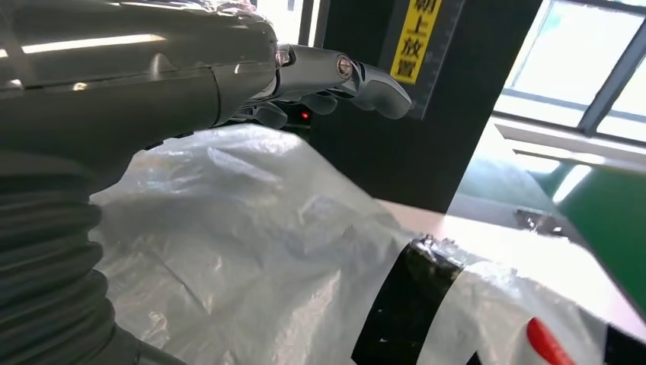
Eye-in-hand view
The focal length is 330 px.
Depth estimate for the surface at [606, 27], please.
257cm.

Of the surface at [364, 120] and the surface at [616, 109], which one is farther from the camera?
The surface at [616, 109].

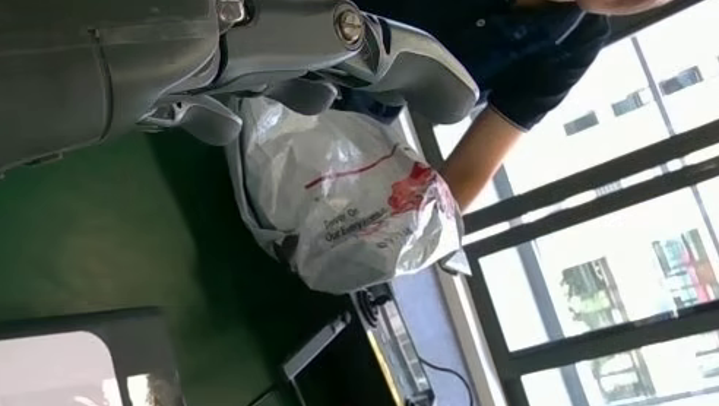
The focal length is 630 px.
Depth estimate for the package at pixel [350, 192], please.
53cm.

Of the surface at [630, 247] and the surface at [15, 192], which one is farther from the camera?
The surface at [630, 247].

